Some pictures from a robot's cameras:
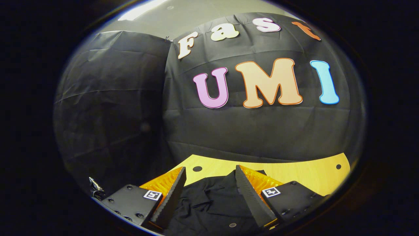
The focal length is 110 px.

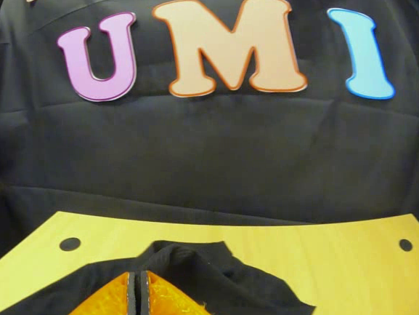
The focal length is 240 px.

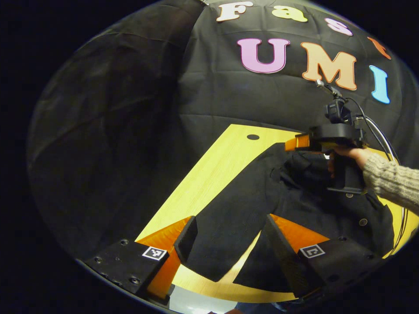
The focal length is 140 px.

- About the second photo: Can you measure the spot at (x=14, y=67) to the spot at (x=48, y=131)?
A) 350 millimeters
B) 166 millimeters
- A
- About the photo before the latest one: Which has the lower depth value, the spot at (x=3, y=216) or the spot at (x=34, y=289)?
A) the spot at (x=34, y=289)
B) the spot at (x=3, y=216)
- A
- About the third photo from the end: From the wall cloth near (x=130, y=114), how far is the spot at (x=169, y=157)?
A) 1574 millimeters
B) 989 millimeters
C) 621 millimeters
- C
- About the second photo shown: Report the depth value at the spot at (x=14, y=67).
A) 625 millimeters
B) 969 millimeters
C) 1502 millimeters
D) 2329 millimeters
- A
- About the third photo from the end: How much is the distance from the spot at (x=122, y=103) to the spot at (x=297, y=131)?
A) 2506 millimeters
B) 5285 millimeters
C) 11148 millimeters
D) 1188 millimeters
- D
